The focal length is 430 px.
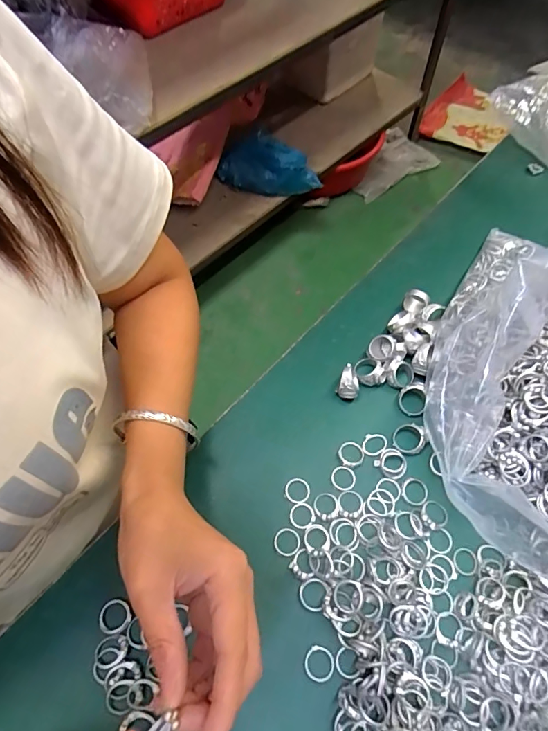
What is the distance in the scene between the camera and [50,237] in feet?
0.673

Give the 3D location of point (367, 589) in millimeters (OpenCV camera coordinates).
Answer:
(68, 163, 314)

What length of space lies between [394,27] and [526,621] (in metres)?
2.135

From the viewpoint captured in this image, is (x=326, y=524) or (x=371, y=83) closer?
(x=326, y=524)

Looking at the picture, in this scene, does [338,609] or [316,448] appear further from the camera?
[316,448]

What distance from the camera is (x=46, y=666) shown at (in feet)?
0.978

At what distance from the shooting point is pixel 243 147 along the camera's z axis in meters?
1.219

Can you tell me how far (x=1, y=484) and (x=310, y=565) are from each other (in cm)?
22.2

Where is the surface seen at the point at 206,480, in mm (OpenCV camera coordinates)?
(-57, 96, 360)

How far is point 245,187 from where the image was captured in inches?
48.92

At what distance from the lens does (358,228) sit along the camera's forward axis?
1402mm

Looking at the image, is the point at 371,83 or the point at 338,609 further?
the point at 371,83

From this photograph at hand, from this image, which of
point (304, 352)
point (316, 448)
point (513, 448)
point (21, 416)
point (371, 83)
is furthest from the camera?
point (371, 83)

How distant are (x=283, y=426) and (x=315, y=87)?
1.316 metres

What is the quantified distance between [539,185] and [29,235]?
57.2 cm

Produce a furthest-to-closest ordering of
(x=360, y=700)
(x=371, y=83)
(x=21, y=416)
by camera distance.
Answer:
1. (x=371, y=83)
2. (x=360, y=700)
3. (x=21, y=416)

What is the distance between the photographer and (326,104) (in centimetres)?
137.2

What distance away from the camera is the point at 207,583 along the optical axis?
22.0cm

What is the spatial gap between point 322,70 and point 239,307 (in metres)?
0.716

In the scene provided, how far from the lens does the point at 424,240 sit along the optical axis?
1.592 feet

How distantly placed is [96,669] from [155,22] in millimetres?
1154

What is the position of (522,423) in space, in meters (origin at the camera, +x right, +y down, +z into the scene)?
(0.185, 0.044, 0.321)

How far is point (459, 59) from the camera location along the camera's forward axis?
1594mm
